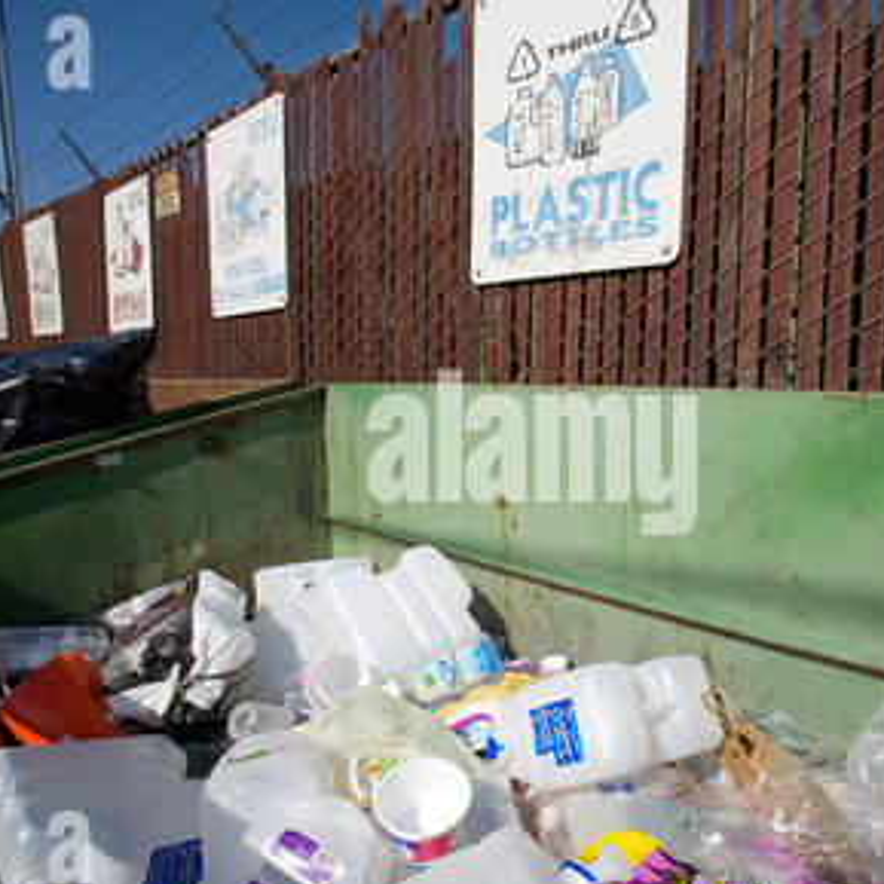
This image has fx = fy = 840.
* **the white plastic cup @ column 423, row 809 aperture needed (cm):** 9.1
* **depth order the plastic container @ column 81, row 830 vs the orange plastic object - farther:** orange plastic object
